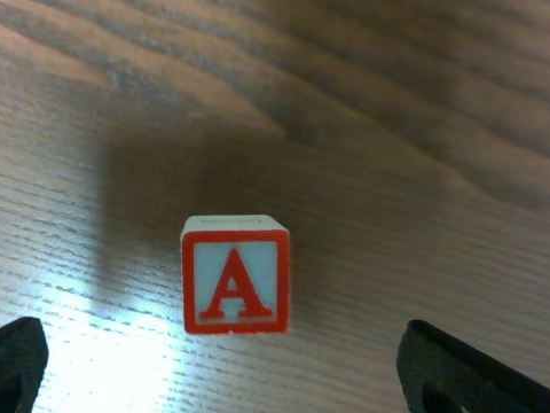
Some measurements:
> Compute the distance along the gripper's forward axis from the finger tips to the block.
0.6 inches
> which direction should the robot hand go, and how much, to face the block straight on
0.2 inches right and 0.7 inches up
